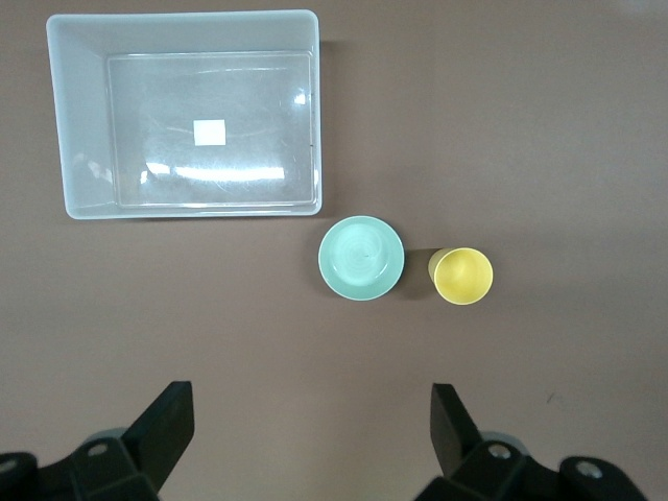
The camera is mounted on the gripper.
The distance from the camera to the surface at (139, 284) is 61 cm.
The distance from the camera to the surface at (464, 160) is 59 cm.
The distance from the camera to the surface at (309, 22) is 48 cm.
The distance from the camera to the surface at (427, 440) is 64 cm.
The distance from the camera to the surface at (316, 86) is 48 cm.
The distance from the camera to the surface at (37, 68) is 57 cm.
